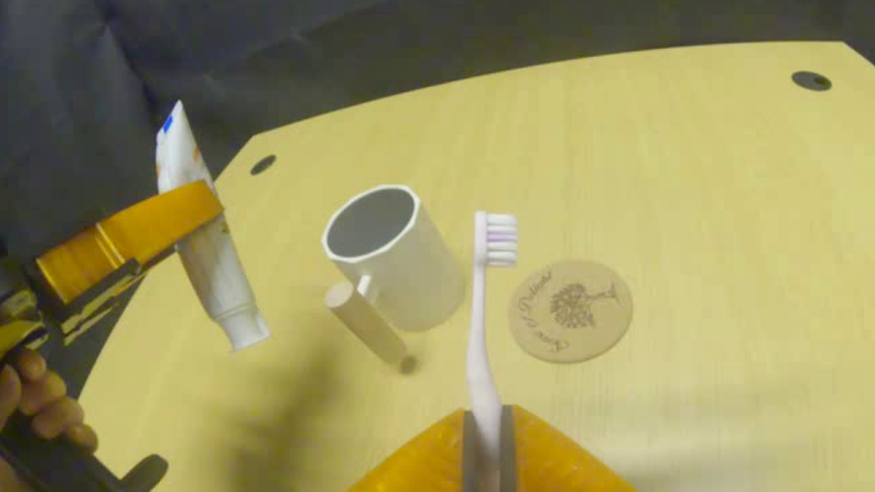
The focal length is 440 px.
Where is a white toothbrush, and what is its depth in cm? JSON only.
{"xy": [493, 225], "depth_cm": 17.1}
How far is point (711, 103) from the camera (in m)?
0.413
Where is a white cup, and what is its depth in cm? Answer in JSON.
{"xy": [404, 293], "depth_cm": 26.5}
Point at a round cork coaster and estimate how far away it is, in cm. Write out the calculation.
Pixel: (572, 306)
Opposite edges: (509, 311), (631, 311)
Size in the image = 631 - 509 = 122 px
True size ≈ 7.9 cm
Distance from the camera = focal length · true size / size in the image = 440 · 7.9 / 122 = 28.5 cm
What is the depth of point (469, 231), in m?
0.362
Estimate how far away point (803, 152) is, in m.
0.317
